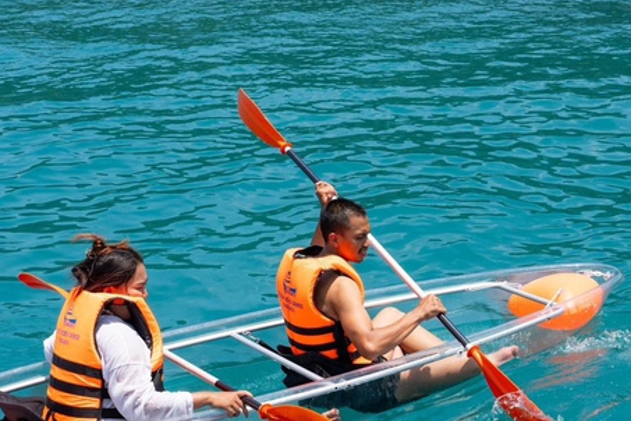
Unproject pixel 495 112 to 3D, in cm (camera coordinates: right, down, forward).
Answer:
(195, -107, 1203)

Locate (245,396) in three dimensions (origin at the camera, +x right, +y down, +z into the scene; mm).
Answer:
(-377, 1010, 6061)

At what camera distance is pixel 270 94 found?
42.1 ft

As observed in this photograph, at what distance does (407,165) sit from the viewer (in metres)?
10.8

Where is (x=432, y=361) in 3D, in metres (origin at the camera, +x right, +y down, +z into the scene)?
(0.73, 0.94, 6.88)

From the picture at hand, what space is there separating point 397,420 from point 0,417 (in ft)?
7.83

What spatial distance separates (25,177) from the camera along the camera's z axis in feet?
35.9

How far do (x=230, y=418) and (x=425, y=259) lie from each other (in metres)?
3.07

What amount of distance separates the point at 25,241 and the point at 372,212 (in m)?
2.98

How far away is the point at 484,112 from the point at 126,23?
20.7 feet

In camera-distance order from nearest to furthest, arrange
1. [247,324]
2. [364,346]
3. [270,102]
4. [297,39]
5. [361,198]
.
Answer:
1. [364,346]
2. [247,324]
3. [361,198]
4. [270,102]
5. [297,39]

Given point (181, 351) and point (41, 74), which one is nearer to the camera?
point (181, 351)

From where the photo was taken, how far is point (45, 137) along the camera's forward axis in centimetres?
1195

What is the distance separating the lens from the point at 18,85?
13.5m

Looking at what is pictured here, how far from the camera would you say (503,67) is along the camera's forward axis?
43.9ft

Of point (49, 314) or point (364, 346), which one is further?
point (49, 314)

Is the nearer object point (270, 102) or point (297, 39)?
point (270, 102)

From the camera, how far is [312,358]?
6654 millimetres

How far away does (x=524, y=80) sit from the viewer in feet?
42.5

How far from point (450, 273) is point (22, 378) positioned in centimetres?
339

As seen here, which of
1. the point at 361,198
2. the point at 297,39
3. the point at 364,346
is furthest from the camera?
the point at 297,39

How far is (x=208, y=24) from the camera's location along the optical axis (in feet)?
51.9

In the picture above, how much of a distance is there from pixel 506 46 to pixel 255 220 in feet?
18.7
